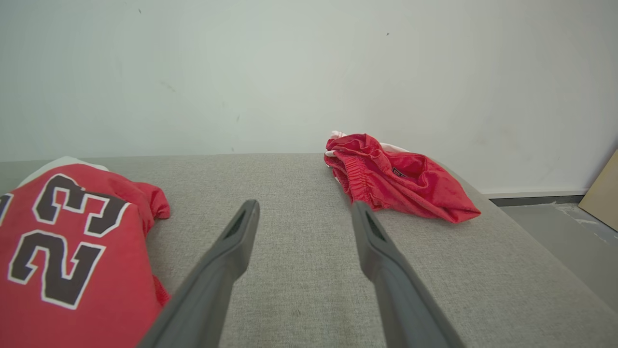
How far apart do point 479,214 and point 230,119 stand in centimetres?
57.2

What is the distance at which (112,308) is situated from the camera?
0.483ft

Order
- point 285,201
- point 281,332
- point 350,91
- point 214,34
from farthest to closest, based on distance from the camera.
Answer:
1. point 350,91
2. point 214,34
3. point 285,201
4. point 281,332

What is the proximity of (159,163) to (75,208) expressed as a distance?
8.15 inches

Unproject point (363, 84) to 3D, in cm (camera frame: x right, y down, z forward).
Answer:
(14.4, -23.0, 60.4)

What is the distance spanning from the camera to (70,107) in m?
0.577

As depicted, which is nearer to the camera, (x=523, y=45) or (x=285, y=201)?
(x=285, y=201)

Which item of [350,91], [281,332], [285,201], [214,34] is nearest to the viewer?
[281,332]

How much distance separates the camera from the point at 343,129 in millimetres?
664

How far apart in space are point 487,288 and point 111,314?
279 millimetres

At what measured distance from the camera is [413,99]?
24.86 inches

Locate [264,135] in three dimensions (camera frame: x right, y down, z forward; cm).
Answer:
(-11.7, -11.0, 65.7)

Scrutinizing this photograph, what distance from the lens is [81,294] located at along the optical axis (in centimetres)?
15.2

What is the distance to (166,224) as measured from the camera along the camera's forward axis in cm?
24.1

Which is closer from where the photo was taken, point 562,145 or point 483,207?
point 483,207

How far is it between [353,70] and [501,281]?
0.524 metres

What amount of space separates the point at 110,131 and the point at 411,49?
79.7 cm

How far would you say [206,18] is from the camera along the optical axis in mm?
511

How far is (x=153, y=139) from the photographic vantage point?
636 millimetres

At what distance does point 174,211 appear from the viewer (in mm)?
260

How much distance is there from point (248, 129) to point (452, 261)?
55.8cm

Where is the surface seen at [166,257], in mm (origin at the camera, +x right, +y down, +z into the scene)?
(-123, 72, 206)
